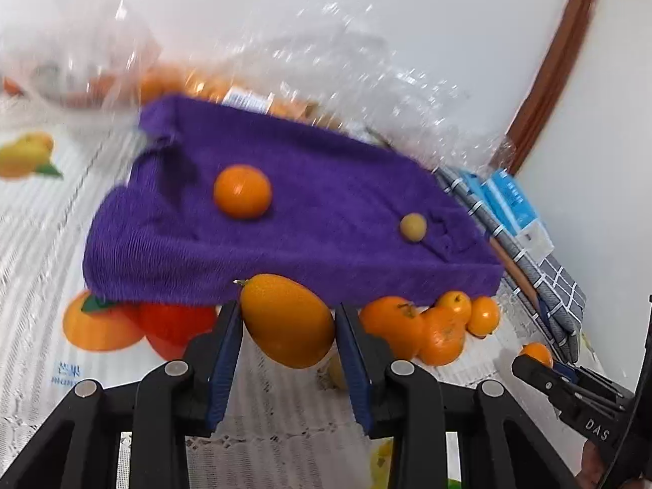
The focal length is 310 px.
Question: If this image were mirrored top-to-bottom, would the small yellow-green fruit at (411, 225) then be to the left or right of the oval orange fruit at (241, 193)?
Answer: right

Question: After rotating the image a quarter turn to the left, would the oval orange fruit at (241, 193) sit above or below the small yellow-green fruit at (411, 225)?
Answer: below

Question: If the right half of the photo were blacked out, could you still see the part of the purple towel at (160, 241)?
Answer: yes

